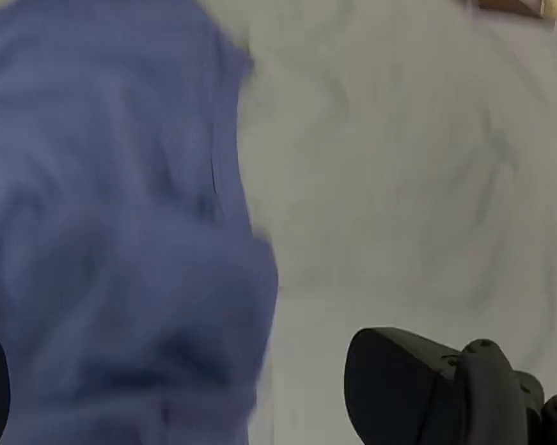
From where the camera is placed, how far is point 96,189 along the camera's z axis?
0.23 meters

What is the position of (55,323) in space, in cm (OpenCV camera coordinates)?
(-12.8, 6.5, 18.4)

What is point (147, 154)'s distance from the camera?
0.818 feet

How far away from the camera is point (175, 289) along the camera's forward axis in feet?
0.69

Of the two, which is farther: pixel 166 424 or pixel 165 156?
pixel 165 156

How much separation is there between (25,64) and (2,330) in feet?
0.85

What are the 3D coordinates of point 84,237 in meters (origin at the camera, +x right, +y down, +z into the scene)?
(-0.125, 0.013, 0.214)

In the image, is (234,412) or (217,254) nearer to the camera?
(234,412)

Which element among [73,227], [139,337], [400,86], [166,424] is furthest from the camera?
[400,86]

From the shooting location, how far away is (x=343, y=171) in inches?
10.92

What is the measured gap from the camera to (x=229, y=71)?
0.31 m

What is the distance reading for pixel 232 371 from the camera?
19.4 cm

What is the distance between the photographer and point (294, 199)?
0.846 feet

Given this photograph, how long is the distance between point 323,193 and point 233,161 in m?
0.07

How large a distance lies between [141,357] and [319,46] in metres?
0.33

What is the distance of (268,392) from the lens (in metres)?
0.20

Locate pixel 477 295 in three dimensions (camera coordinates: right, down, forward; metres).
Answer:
(0.147, 0.056, 0.245)

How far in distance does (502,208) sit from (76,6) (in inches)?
19.33

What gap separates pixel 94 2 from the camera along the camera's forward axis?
330mm

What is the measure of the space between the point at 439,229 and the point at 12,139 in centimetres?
34.4

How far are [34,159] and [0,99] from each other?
0.09 meters

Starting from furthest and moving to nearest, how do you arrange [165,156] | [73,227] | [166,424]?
[165,156] > [73,227] > [166,424]

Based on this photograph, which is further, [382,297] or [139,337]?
[382,297]
